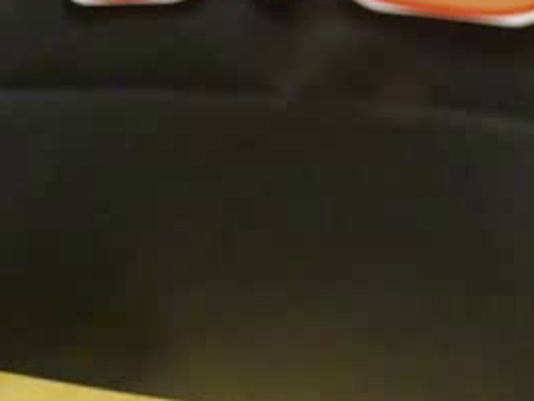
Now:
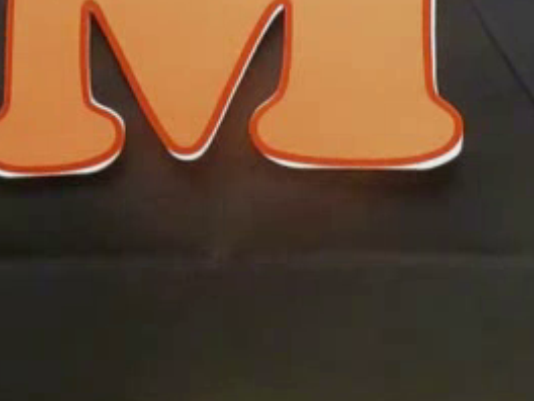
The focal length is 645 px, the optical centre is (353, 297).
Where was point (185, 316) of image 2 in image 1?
[243, 168]
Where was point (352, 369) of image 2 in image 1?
[416, 246]
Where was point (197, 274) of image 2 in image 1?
[263, 121]
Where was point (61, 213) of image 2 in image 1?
[133, 49]
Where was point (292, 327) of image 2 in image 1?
[357, 189]
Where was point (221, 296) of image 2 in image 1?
[285, 147]
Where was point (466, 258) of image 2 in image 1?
out of view
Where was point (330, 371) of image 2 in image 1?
[392, 246]
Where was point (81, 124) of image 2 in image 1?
out of view
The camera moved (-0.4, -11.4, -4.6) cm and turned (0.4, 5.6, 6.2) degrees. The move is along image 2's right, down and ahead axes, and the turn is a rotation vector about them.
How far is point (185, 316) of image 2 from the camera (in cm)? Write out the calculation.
Match in image 1: (243, 168)
Lens distortion: too large to triangulate
Depth ≈ 51.3 cm
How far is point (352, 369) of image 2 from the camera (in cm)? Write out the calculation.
Match in image 1: (416, 246)
Lens distortion: too large to triangulate
Depth ≈ 54.7 cm
